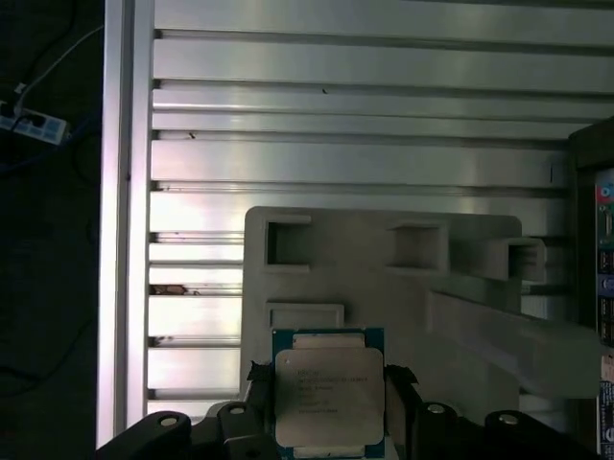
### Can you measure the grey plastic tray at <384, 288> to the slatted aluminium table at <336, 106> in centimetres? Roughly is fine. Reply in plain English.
Close to 15 cm.

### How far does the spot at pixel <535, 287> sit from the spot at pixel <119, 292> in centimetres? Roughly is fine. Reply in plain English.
approx 33 cm

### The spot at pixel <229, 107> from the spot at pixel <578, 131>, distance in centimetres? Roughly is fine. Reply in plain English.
Estimated: 27 cm.

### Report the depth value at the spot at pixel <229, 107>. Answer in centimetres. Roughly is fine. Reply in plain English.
30 cm, roughly.

